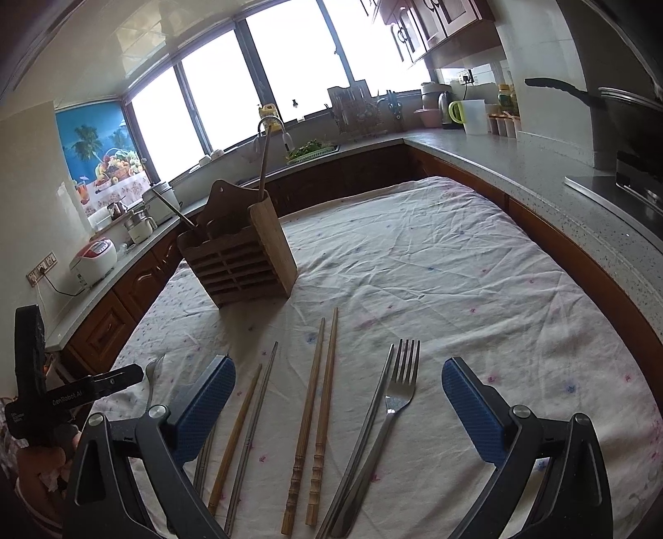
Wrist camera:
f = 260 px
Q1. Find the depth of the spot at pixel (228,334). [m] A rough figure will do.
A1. I'd estimate 0.33m.

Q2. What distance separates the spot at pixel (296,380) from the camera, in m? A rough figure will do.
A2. The camera is 0.24m from the spot at pixel (296,380).

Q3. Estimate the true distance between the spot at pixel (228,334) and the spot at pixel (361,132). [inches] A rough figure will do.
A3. Looks like 62in.

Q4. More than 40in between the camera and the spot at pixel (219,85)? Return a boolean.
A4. True

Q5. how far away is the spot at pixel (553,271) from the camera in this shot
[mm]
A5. Close to 225mm.

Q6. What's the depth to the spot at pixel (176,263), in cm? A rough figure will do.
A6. That's 132cm.

